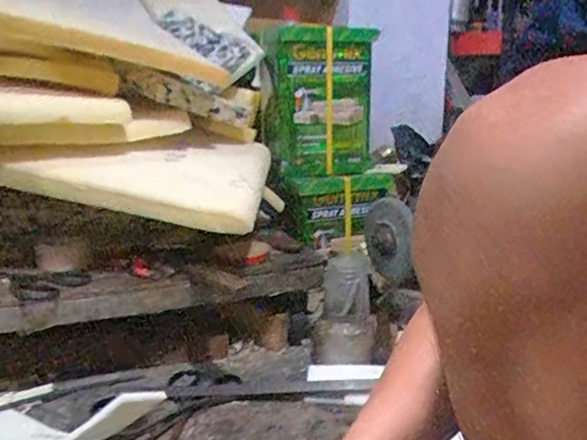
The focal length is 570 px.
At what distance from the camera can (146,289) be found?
943 millimetres

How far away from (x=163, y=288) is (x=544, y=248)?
0.810 metres

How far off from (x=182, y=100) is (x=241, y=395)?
56.4cm

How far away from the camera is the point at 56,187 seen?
89.0 centimetres

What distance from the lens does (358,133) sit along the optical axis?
55.53 inches

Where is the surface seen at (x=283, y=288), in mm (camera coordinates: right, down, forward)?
(-19, 126, 1047)

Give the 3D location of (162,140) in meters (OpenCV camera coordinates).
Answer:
(-0.244, -0.148, 1.063)

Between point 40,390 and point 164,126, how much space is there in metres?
0.503

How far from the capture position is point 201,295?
3.296 feet

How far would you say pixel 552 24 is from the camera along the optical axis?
1742mm

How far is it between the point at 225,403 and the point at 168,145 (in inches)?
19.00

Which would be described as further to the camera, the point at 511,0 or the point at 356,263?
the point at 511,0

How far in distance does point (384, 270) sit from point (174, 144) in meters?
0.535

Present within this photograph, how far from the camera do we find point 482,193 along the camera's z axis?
8.67 inches

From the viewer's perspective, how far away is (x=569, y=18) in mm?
1727

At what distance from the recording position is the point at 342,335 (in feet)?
3.233

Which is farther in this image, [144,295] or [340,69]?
[340,69]

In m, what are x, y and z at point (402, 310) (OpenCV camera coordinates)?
(0.237, 0.197, 1.246)

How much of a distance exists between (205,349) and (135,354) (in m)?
0.130

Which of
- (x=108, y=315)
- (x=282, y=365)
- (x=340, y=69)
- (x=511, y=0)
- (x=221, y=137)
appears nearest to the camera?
(x=108, y=315)

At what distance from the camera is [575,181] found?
21.3 cm

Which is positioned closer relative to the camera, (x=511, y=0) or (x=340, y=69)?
(x=340, y=69)

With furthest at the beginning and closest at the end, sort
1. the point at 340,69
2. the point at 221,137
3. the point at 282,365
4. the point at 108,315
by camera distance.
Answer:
the point at 340,69
the point at 221,137
the point at 282,365
the point at 108,315
